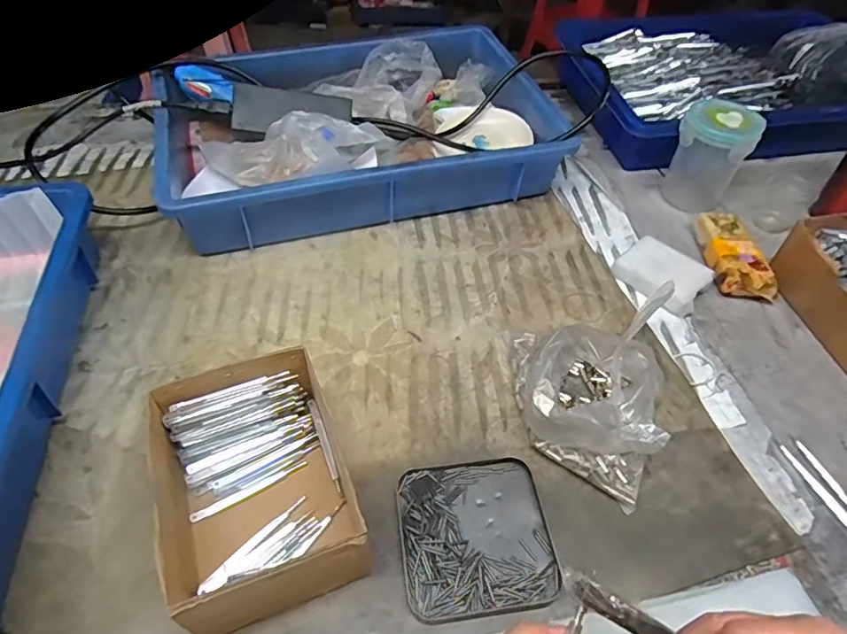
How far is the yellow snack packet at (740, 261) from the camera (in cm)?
56.4
